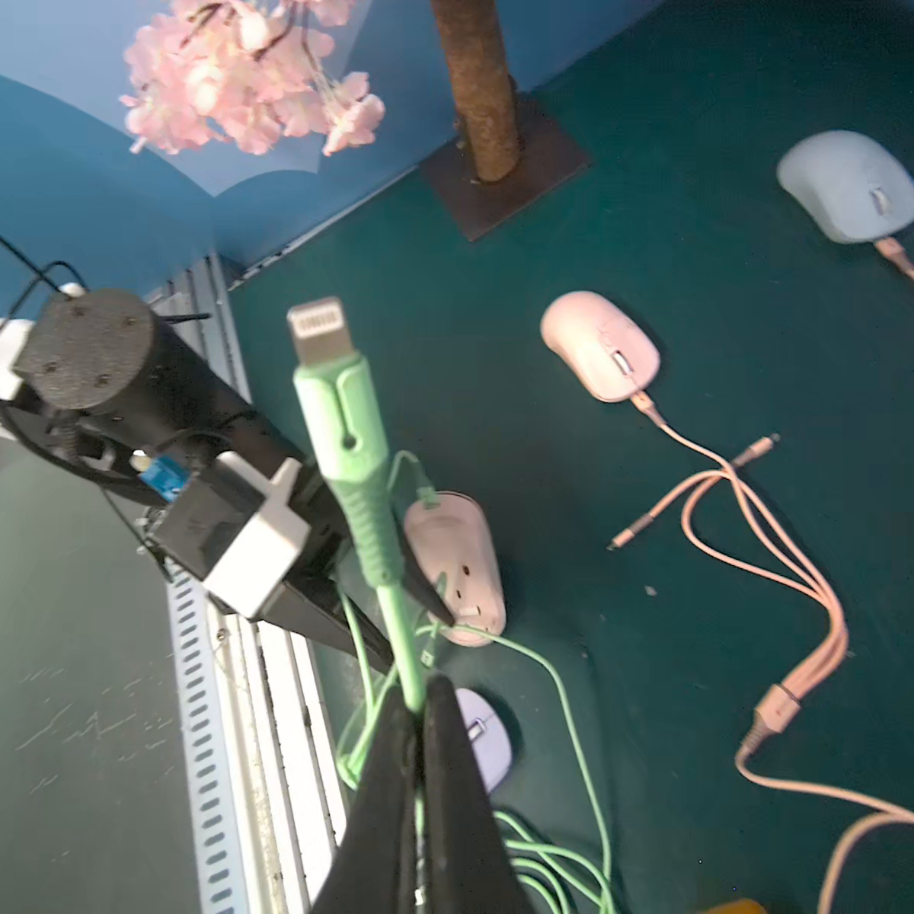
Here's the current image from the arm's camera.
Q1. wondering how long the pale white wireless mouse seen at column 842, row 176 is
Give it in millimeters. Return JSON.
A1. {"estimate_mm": 102}

